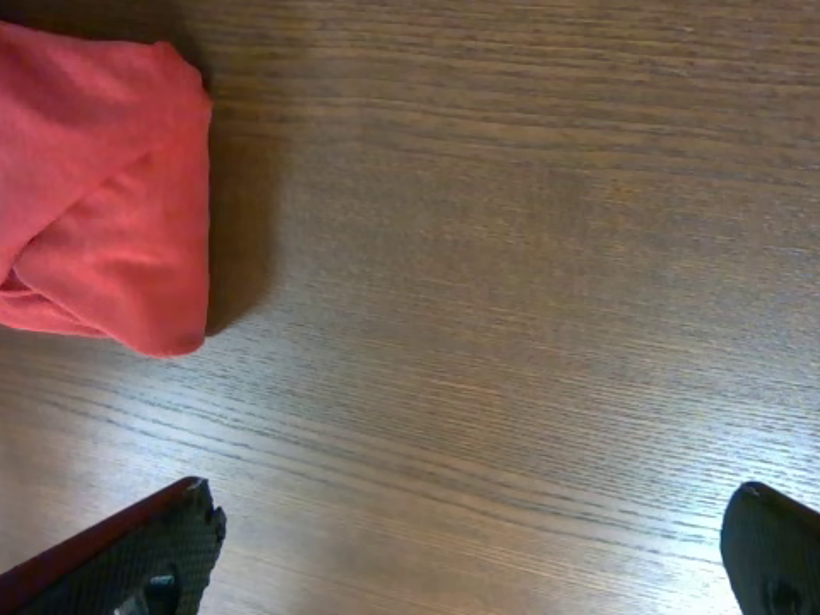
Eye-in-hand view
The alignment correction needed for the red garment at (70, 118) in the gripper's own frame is 0.141 m to the left and 0.051 m up.
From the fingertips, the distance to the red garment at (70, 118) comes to 0.199 m.
